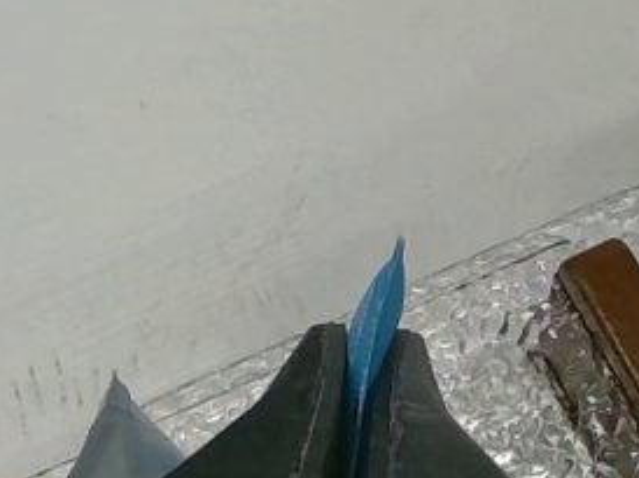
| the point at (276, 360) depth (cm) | 32.7 |
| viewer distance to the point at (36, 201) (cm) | 36.0 |
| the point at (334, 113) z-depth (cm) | 36.4 |
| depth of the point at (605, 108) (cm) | 35.6 |
